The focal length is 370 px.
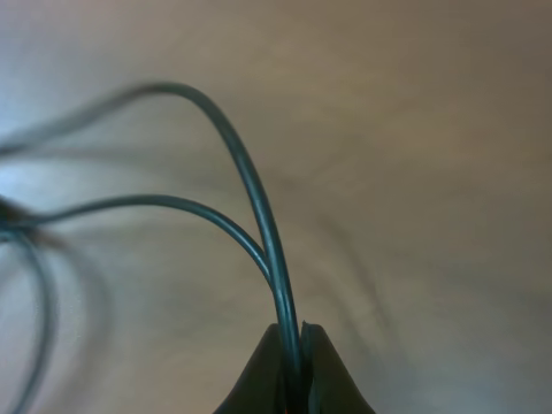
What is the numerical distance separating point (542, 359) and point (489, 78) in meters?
0.136

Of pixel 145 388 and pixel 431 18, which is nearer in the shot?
pixel 145 388

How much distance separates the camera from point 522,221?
166mm

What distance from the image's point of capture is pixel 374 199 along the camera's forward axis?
0.161 metres

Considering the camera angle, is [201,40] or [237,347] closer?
[237,347]

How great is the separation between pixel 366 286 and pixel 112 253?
10.0 cm

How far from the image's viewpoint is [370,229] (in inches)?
6.21

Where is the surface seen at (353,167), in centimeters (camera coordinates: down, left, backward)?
(-1.8, -3.5, -16.5)

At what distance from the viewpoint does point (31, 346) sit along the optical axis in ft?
0.439

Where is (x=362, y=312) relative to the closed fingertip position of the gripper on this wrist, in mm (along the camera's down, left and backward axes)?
(8, -30, -53)

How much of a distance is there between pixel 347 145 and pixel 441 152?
4.6cm

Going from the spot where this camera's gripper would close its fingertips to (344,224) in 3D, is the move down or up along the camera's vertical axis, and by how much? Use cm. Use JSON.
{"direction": "up", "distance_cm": 2.7}

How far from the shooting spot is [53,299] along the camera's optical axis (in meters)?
0.139

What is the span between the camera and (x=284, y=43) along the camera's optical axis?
17.9 cm

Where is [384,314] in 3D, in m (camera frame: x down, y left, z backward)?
(0.043, -0.044, -0.148)

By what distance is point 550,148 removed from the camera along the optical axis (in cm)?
17.8

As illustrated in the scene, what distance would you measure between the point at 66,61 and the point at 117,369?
12.9cm

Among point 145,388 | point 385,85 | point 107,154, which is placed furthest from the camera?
point 385,85

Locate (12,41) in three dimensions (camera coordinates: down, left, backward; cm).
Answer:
(-7.1, 11.2, -16.5)

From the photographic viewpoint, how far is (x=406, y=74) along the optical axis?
0.181 m

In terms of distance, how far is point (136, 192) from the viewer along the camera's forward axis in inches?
5.99

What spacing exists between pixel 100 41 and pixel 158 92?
3.6cm

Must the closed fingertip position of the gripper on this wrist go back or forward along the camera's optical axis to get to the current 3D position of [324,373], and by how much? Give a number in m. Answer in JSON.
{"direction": "back", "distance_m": 0.028}

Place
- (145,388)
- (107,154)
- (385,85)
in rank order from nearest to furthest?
(145,388) < (107,154) < (385,85)

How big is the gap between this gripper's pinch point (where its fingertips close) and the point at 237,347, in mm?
52

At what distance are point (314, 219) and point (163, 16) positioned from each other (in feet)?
0.386

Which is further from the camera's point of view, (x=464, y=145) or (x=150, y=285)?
(x=464, y=145)
